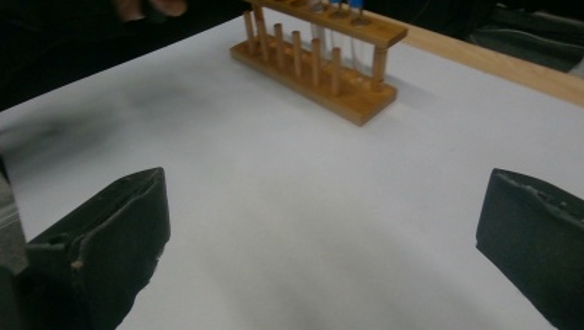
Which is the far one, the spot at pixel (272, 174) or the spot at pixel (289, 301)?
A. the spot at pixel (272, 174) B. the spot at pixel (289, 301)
A. the spot at pixel (272, 174)

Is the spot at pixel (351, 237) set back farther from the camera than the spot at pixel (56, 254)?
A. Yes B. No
A. Yes

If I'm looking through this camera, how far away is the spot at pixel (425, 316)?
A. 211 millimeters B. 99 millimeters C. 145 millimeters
A. 211 millimeters

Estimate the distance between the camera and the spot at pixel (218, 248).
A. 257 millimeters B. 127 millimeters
A. 257 millimeters

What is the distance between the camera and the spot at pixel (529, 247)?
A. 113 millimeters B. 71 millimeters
B. 71 millimeters

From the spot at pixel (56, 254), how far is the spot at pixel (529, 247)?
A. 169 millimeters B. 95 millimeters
B. 95 millimeters

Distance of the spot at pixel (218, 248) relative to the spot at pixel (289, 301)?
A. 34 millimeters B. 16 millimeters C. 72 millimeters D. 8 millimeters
C. 72 millimeters

